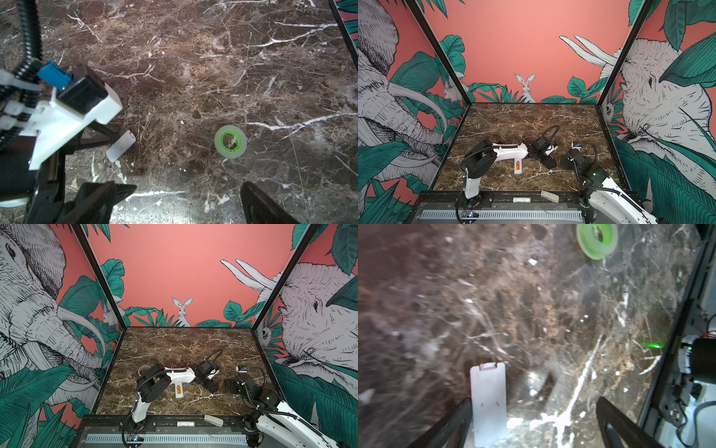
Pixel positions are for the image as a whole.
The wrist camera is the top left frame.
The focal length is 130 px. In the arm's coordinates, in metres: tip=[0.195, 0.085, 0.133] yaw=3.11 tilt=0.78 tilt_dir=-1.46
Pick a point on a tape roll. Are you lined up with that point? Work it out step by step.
Tape roll: at (230, 141)
Spot straight below the gripper: (187, 171)
Error right in the picture ≈ 0.076 m
Error up in the picture ≈ 0.045 m
Picture right, in the arm's axes = (cos(yaw), sin(yaw)) = (cos(3.11), sin(3.11)) = (-1.000, 0.032)
Picture up, in the arm's axes = (-sin(yaw), cos(yaw)) = (-0.032, -1.000)
Move = error right * picture right + error up * picture up = 0.076 * (-1.000, 0.032) + 0.045 * (-0.032, -1.000) = (-0.077, -0.043) m
Target = tip + move = (0.195, 0.085) + (-0.077, -0.043) = (0.118, 0.042) m
Length of the move = sqrt((-0.077)^2 + (-0.043)^2) = 0.088 m
Lined up (within 0.02 m)? 0.088 >= 0.02, so no
